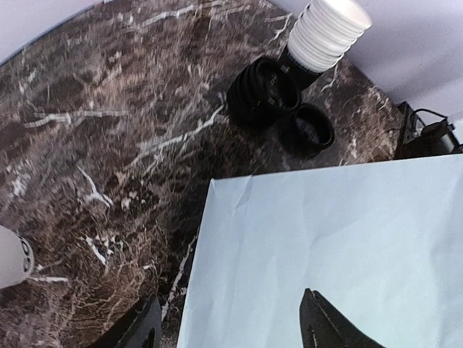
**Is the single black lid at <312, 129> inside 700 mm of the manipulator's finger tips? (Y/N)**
Y.

